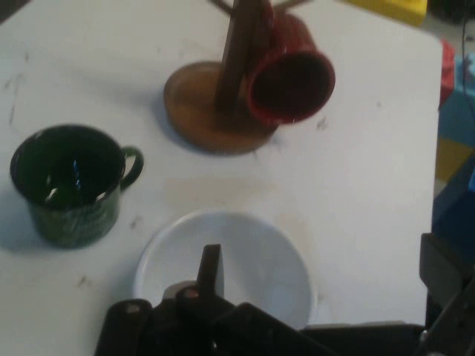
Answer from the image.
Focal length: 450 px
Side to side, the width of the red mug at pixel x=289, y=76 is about 3.7 in.
